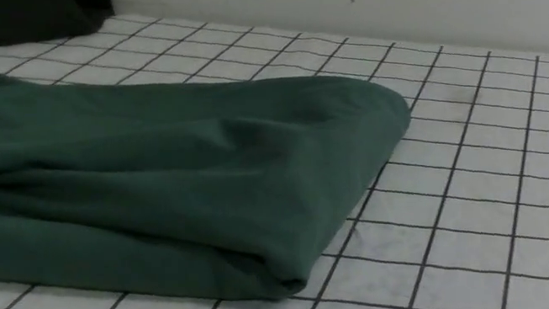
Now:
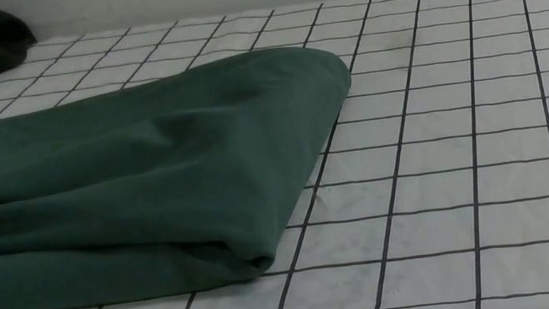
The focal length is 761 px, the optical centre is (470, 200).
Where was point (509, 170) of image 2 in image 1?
[546, 247]
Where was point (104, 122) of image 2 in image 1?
[169, 112]
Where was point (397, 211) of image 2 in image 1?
[430, 263]
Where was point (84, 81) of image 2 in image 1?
[152, 64]
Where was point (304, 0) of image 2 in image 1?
[378, 36]
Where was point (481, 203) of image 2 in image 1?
[513, 273]
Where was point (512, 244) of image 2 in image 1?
out of view
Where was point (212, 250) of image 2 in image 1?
[249, 261]
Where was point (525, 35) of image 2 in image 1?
out of view
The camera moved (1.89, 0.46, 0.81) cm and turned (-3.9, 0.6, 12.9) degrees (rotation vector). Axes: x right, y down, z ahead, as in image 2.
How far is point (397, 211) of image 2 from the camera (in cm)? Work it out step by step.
Match in image 1: (430, 263)
Lens distortion: small
Corrected for the turn = (430, 263) rotated by (3.9, -0.6, -12.9) degrees = (431, 220)
Parallax in x = 431 - 397 = 34 px
Pixels from centre = 431 - 470 = -39 px
Depth = (focal length · move right - pixels from centre · move ahead) / parallax = (761 · 1.89 - (-39) · 0.81) / 34 = (1438.29 - (-31.59)) / 34 = 1469.88 / 34 = 43.2 cm
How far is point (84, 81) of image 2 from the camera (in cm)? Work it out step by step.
Match in image 1: (152, 64)
Lens distortion: small
Corrected for the turn = (152, 64) rotated by (3.9, -0.6, -12.9) degrees = (110, 87)
Parallax in x = 110 - 84 = 26 px
Pixels from centre = 110 - 470 = -360 px
Depth = (focal length · move right - pixels from centre · move ahead) / parallax = (761 · 1.89 - (-360) · 0.81) / 26 = (1438.29 - (-291.6)) / 26 = 1729.89 / 26 = 66.5 cm
